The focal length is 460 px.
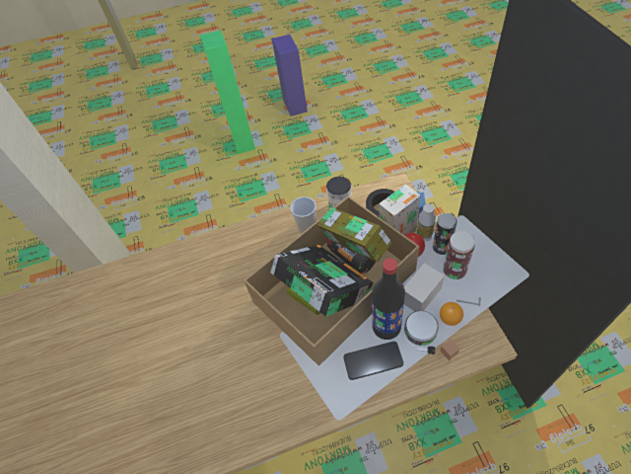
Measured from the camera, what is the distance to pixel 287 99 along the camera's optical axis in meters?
2.85

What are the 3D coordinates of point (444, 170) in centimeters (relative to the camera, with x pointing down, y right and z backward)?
(-37.6, 72.6, -256.0)

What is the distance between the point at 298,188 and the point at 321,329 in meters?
1.47

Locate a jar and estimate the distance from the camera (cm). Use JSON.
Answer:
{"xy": [458, 255], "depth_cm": 115.6}

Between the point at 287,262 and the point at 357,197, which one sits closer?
the point at 287,262

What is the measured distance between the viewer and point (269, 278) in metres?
1.26

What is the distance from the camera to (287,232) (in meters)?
1.41

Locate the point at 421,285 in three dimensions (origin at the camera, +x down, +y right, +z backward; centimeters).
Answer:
(12.6, 27.4, -117.8)

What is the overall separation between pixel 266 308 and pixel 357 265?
266mm

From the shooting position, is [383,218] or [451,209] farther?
[451,209]

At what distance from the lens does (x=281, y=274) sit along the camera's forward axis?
1182 mm

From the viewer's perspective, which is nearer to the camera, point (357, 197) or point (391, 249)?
point (391, 249)

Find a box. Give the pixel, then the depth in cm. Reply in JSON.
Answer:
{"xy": [320, 278], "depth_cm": 113.8}

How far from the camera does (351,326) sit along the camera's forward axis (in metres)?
1.16

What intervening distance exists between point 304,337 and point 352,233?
277 mm

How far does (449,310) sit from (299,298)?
387mm

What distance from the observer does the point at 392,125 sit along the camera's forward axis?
110.82 inches

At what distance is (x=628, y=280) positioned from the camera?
1029 millimetres

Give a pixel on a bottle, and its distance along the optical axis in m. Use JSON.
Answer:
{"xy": [426, 222], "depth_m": 1.270}

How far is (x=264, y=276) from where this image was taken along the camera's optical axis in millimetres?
1236
